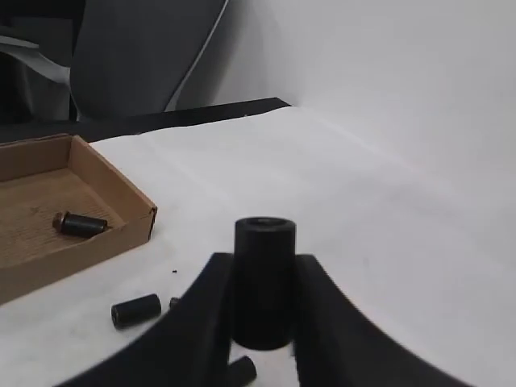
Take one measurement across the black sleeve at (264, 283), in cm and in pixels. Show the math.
Real size ≈ 1.5 cm
Endpoints: (233, 283), (294, 283)
Size in the image = 294 − 233 = 61 px
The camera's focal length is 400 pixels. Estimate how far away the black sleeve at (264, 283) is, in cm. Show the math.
Distance = focal length × real size ÷ size in the image = 400 × 1.5 ÷ 61 = 9.8 cm
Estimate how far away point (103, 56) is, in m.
1.048
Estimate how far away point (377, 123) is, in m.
0.738
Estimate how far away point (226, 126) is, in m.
0.664
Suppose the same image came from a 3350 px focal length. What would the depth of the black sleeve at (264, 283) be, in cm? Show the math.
Distance = focal length × real size ÷ size in the image = 3350 × 1.5 ÷ 61 = 82.4 cm
